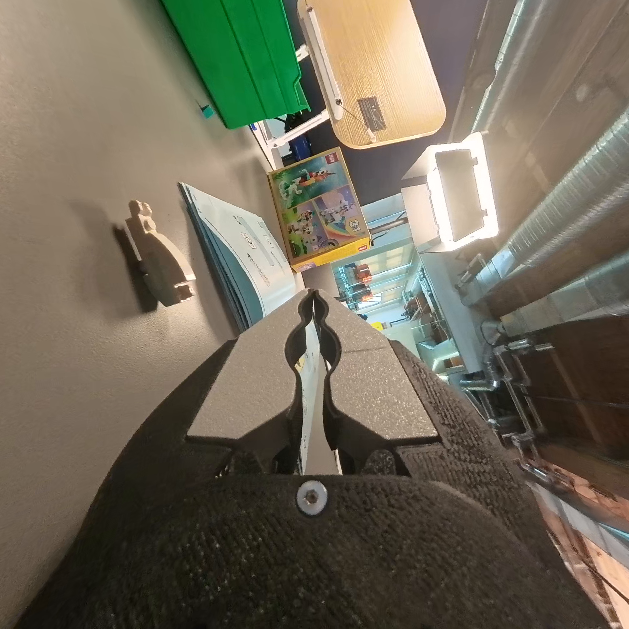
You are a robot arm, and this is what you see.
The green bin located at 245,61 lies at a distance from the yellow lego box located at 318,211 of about 21.9 cm.
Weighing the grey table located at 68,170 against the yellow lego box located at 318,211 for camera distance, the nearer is the grey table.
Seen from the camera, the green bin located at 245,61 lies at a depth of 27.1 cm.
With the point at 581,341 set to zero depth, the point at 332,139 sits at -161.8 cm.
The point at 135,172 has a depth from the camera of 13.4 cm.
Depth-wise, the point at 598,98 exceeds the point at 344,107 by 177.7 cm.
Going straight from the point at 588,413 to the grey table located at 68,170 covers 486.9 cm.
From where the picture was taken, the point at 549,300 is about 282.4 cm away.
